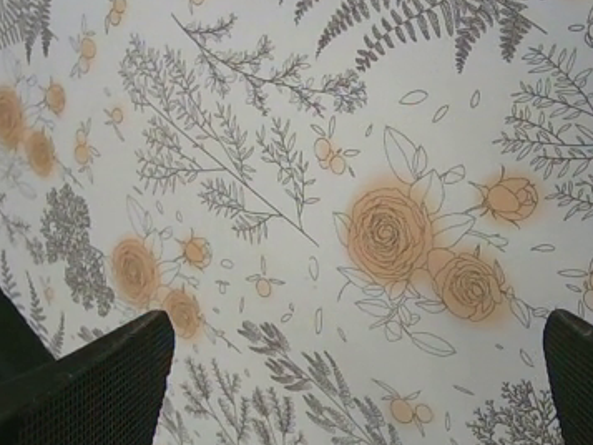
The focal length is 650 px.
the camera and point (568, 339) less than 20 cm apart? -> Yes.
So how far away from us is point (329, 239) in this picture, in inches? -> About 11.5 in.
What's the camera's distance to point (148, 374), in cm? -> About 13.5 cm.
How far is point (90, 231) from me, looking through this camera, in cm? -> About 40.3 cm.
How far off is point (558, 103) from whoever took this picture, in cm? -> About 22.1 cm.
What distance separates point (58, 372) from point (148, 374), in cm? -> About 2.9 cm.
